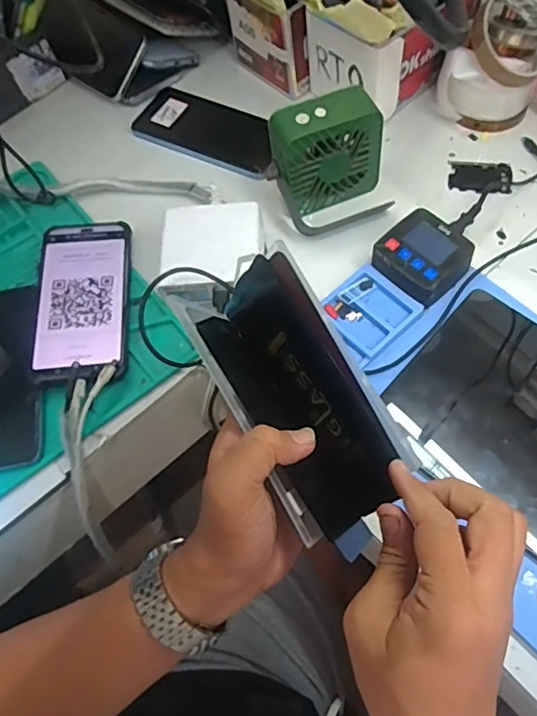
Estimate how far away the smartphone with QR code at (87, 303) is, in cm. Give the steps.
Edges: (82, 225), (73, 379)
Real size ≈ 13.6 cm
Apparent size = sqrt((82 - 73)^2 + (379 - 225)^2) = 154 px
Focal length ≈ 540 px
Depth = focal length * real size / apparent size = 540 * 13.6 / 154 = 47.7 cm
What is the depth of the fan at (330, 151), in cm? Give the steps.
Edges: (311, 98), (352, 223)
Real size ≈ 12.1 cm
Apparent size = sqrt((352 - 311)^2 + (223 - 98)^2) = 132 px
Depth = focal length * real size / apparent size = 540 * 12.1 / 132 = 49.5 cm
